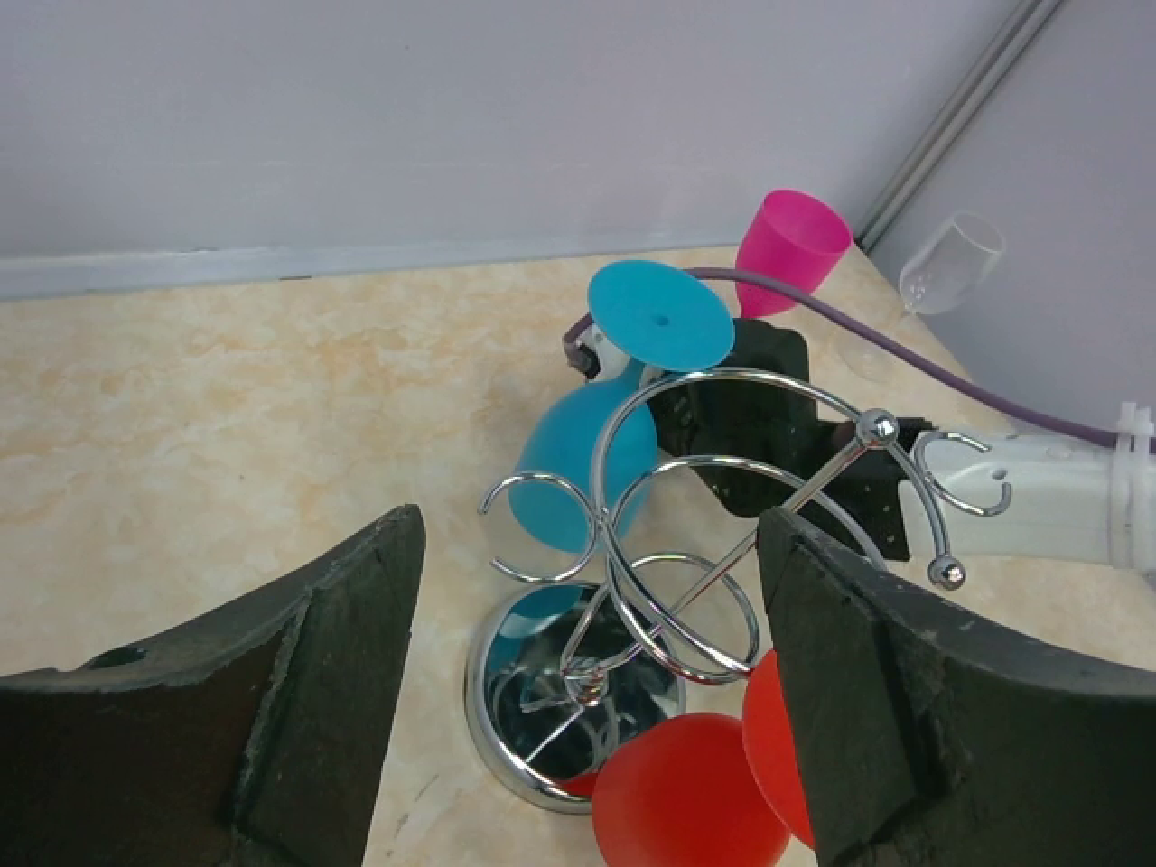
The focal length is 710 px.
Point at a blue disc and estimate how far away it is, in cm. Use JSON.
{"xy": [660, 315], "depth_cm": 34.5}
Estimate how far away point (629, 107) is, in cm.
63.7
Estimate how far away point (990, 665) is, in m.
0.07
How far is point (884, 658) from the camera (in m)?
0.09
